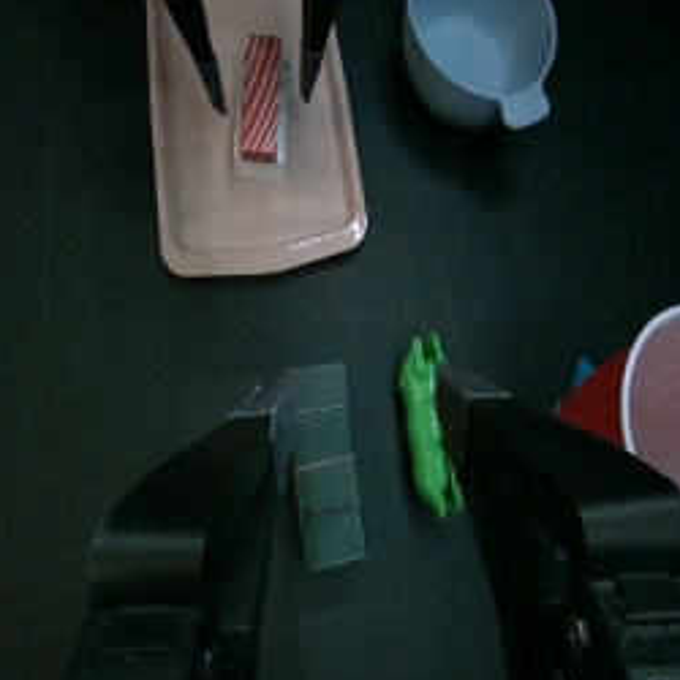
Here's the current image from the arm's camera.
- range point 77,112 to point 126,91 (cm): 3.7
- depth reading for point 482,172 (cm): 35.3
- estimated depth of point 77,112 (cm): 31.6
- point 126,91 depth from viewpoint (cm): 32.5
